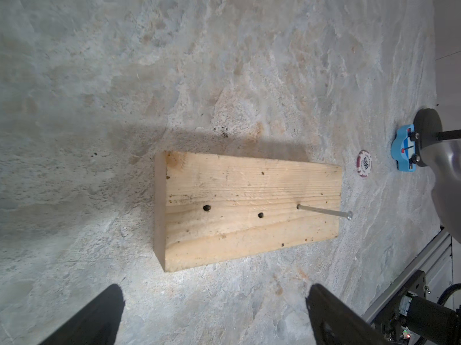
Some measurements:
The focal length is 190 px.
Which way, and how far, should the hand shift sideways to be centered on the wooden block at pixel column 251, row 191, in inches? A rough figure will do. 1in to the right.
Teleop check — nudging the hand 1.4in forward, would it still be short of the wooden block? Yes.
